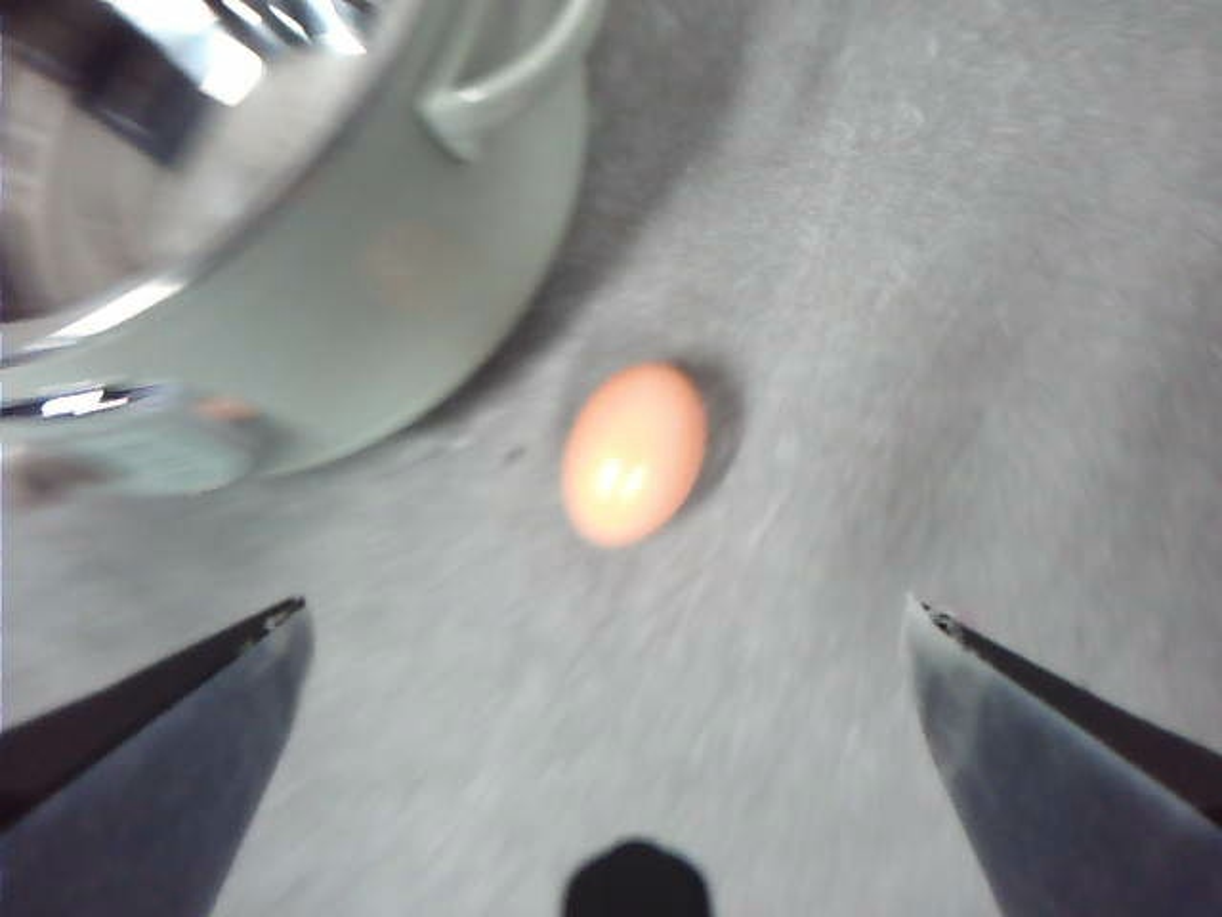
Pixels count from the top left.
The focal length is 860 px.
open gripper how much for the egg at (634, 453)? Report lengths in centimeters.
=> 4.3 centimeters
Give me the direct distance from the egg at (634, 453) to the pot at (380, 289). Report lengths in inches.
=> 3.4 inches
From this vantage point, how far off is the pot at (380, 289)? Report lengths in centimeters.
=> 23.0 centimeters
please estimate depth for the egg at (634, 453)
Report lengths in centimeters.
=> 26.3 centimeters
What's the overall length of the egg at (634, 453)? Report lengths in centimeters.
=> 6.2 centimeters
